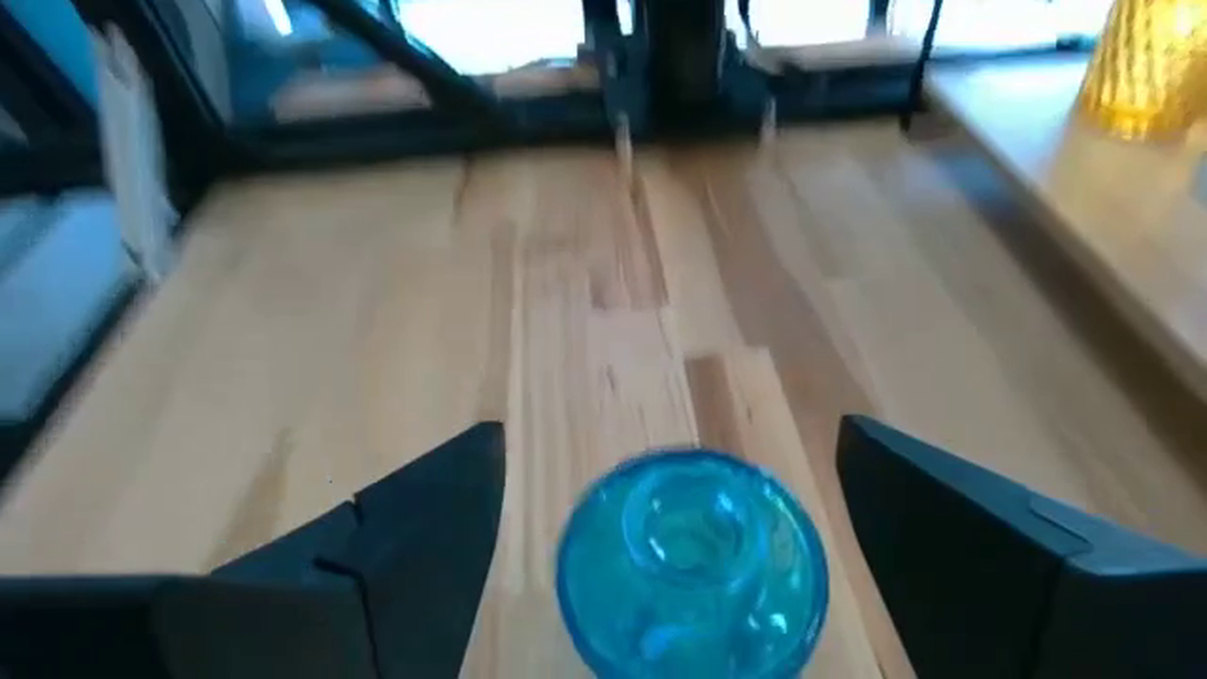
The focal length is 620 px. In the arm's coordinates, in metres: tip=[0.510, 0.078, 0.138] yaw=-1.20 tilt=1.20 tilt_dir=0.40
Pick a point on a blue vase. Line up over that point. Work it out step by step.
Blue vase: at (693, 583)
Spot straight below the gripper: (677, 575)
Gap right in the picture ≈ 0.003 m
Gap up in the picture ≈ 0.000 m
Picture right, in the arm's axes = (cos(yaw), sin(yaw)) = (cos(-1.20), sin(-1.20)) = (0.362, -0.932)
Picture up, in the arm's axes = (-sin(yaw), cos(yaw)) = (0.932, 0.362)
Move = gap right * picture right + gap up * picture up = 0.003 * (0.362, -0.932) + 0.000 * (0.932, 0.362) = (0.001, -0.003) m
New position = tip + move = (0.510, 0.078) + (0.001, -0.003) = (0.511, 0.075) m
Distance to move = sqrt(0.001^2 + (-0.003)^2) = 0.003 m
Lined up to begin with (within 0.02 m)? 0.003 < 0.02, so yes
